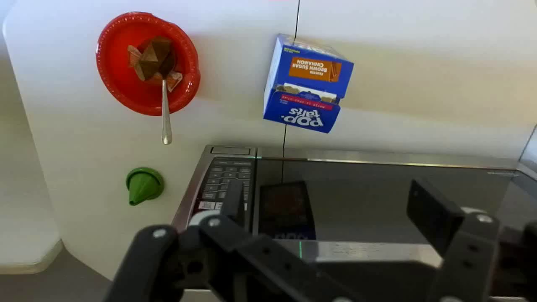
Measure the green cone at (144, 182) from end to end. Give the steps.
True size ~ 6.2 cm
Edges: (143, 167), (147, 200)
Size in pixels = sqrt((147 - 143)**2 + (200 - 167)**2) = 33 px
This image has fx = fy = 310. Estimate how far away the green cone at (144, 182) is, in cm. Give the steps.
Depth = focal length * true size / size in pixels = 310 * 6.2 / 33 = 58.2 cm
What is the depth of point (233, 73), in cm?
51.1
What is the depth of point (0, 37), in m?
0.524
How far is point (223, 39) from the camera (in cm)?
48.7
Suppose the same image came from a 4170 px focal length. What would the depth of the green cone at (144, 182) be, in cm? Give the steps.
Depth = focal length * true size / size in pixels = 4170 * 6.2 / 33 = 783.5 cm
